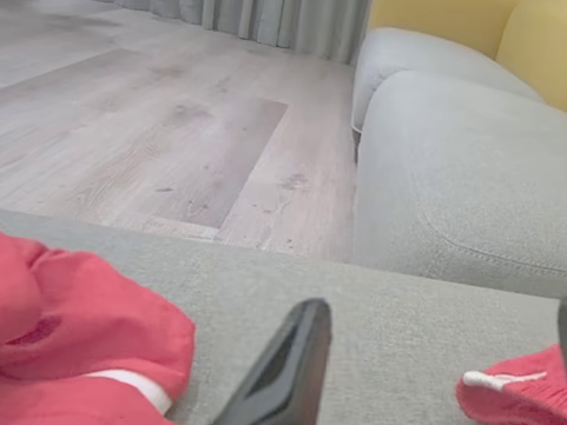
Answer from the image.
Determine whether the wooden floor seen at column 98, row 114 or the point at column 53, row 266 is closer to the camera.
the point at column 53, row 266

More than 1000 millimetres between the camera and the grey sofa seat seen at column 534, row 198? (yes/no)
no

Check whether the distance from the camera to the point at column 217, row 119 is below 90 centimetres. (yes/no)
no

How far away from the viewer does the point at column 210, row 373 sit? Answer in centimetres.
25.9 centimetres

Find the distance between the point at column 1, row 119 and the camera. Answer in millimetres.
1626 millimetres

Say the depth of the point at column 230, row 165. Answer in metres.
1.605 metres

